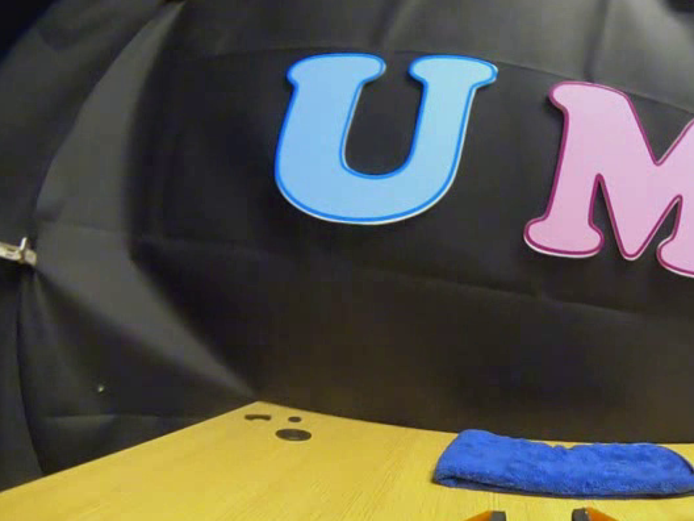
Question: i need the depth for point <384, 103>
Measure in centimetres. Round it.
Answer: 61

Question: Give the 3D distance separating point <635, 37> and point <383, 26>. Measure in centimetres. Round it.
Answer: 42

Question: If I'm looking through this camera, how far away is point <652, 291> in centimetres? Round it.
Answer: 49

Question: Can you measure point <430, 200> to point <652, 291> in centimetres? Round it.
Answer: 36

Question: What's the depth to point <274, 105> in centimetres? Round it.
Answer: 66

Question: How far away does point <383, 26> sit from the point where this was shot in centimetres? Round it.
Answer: 63

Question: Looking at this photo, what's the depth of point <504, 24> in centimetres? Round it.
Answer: 58

